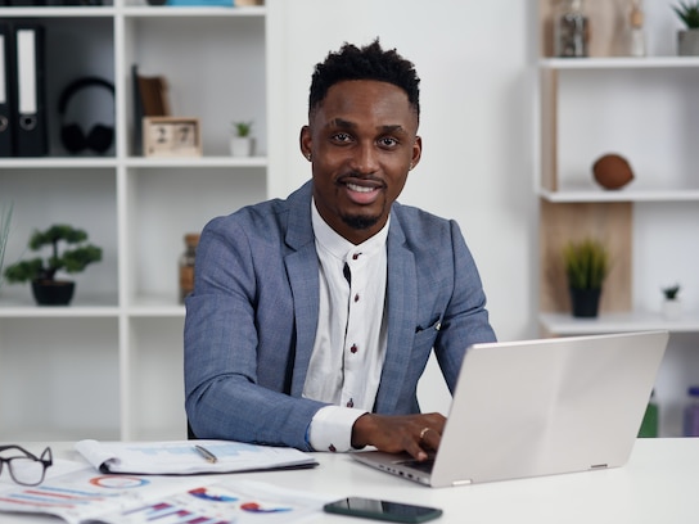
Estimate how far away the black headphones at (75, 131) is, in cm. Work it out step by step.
Edge pixels: (96, 76), (96, 155)
Real size ≈ 23.6 cm
Apparent size = 155 - 76 = 79 px
Focal length ≈ 1210 px
Distance from the camera = focal length × real size / apparent size = 1210 × 23.6 / 79 = 361.5 cm
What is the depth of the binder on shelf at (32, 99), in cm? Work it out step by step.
Edge pixels: (30, 26), (32, 156)
Real size ≈ 36.8 cm
Apparent size = √((32 - 30)² + (156 - 26)²) = 130 px
Distance from the camera = focal length × real size / apparent size = 1210 × 36.8 / 130 = 342.5 cm
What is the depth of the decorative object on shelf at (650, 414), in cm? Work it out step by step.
Edge pixels: (653, 389), (639, 437)
Real size ≈ 14.7 cm
Apparent size = √((653 - 639)² + (437 - 389)²) = 50 px
Distance from the camera = focal length × real size / apparent size = 1210 × 14.7 / 50 = 355.7 cm
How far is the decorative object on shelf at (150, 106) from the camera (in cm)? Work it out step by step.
Edge pixels: (135, 64), (138, 155)
Real size ≈ 26.5 cm
Apparent size = √((138 - 135)² + (155 - 64)²) = 91 px
Distance from the camera = focal length × real size / apparent size = 1210 × 26.5 / 91 = 352.4 cm
